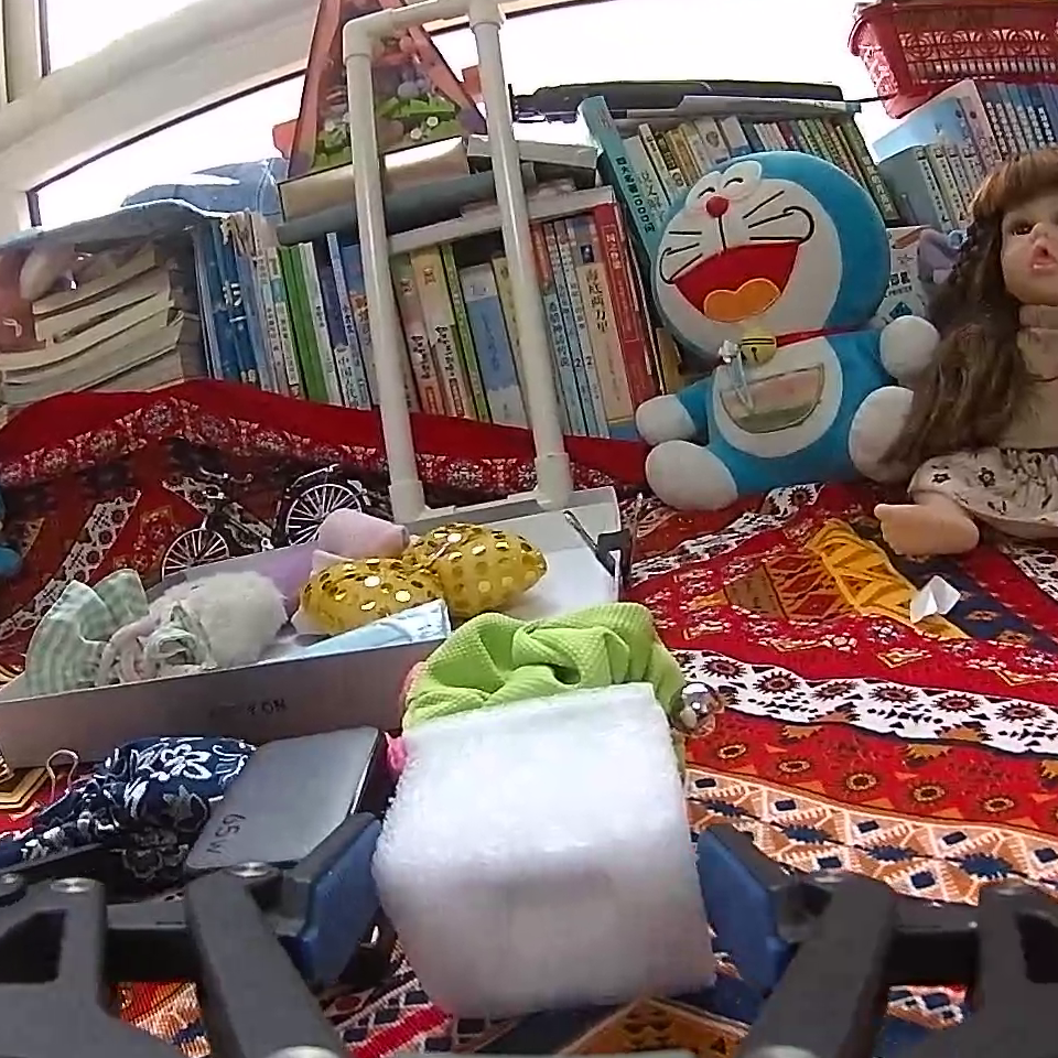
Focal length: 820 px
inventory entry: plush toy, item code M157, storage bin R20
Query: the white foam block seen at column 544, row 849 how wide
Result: approximately 51 mm
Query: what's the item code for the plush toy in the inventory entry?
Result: M157
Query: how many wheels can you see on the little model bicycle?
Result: two
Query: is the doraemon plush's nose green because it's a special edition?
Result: its nose is red, not green
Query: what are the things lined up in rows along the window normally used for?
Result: they're books, so they're for reading.
